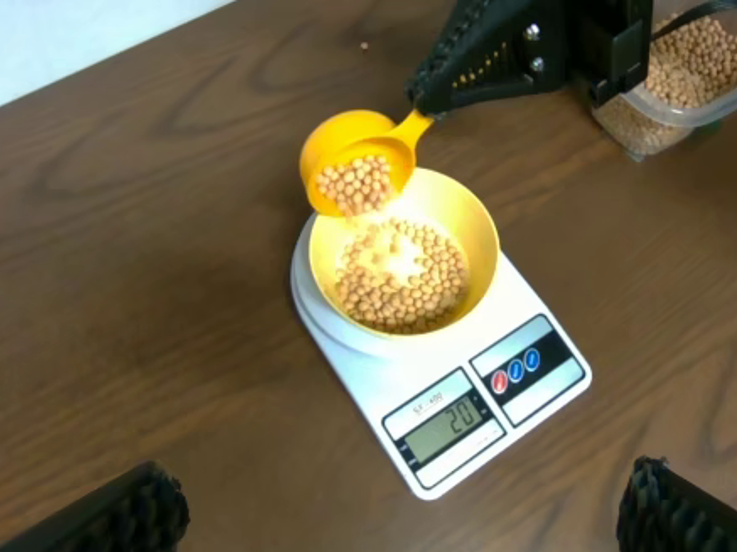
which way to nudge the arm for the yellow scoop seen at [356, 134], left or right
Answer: Looks like left.
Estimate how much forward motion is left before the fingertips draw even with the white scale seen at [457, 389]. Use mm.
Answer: Still 242 mm.
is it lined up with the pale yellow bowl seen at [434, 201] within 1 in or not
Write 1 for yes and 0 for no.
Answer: 0
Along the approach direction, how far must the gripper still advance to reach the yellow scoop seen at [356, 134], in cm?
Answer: Around 22.3 cm to go.
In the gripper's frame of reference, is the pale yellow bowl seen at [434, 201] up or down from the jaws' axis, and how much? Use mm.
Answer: It's 31 mm down.
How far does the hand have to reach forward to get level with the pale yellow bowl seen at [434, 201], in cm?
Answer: 30.0 cm along the approach axis.
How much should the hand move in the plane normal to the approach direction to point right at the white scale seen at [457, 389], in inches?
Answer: It's 1.4 in to the right and 5.7 in down in the gripper's frame.
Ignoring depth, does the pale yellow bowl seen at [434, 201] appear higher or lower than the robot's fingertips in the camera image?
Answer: In the camera image, the pale yellow bowl seen at [434, 201] appears higher than the robot's fingertips.
